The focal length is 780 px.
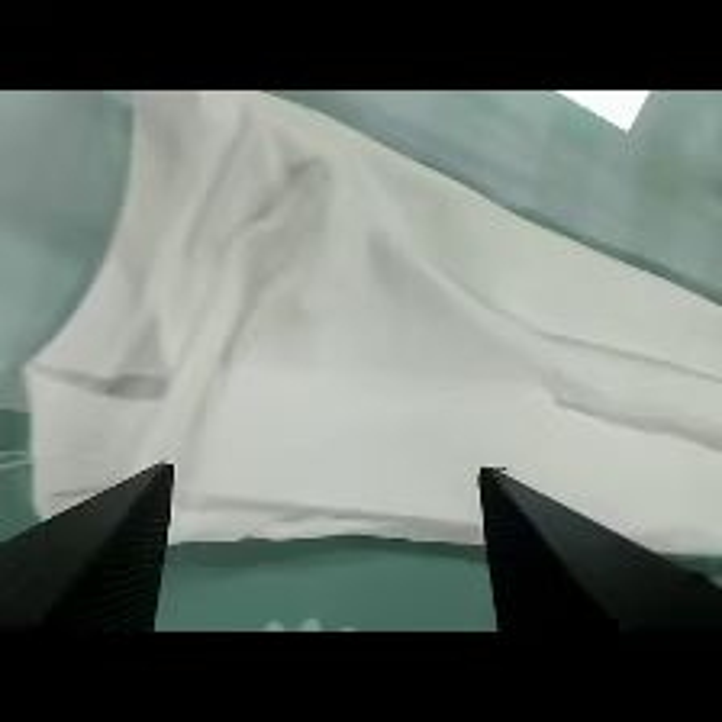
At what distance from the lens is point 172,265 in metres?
0.319

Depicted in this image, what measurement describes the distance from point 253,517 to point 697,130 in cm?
36.8

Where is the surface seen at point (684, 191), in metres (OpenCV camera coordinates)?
(0.217, -0.113, 0.482)

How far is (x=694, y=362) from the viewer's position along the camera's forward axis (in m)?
0.492

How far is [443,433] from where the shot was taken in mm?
394

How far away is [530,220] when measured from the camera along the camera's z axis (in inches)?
16.39

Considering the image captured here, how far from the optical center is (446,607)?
0.398 meters

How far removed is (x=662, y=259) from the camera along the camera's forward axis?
47.3cm

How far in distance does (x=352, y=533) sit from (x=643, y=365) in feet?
0.717

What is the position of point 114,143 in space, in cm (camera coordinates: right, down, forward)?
(-8.8, -9.1, 30.6)

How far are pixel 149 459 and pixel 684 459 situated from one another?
0.345m

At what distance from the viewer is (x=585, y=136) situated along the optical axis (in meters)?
0.434

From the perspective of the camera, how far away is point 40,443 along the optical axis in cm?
29.8

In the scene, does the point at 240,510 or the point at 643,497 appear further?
the point at 643,497

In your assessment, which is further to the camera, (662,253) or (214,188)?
(662,253)

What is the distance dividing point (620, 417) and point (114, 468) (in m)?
0.297

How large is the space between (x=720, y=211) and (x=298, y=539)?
0.353 metres

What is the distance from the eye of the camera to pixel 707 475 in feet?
1.650

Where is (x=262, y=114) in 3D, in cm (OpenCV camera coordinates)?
(-3.2, -11.2, 33.3)

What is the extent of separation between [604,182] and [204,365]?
262mm
